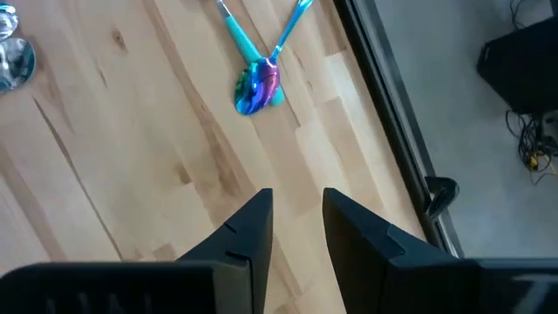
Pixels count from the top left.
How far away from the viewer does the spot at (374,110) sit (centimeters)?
41 centimeters.
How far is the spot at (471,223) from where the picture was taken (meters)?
1.82 meters.
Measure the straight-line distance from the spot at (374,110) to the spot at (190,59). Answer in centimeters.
26 centimeters.
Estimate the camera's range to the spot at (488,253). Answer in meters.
1.87 meters.
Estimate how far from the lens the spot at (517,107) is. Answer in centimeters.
208 centimeters.
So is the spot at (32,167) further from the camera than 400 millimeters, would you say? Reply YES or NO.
NO.
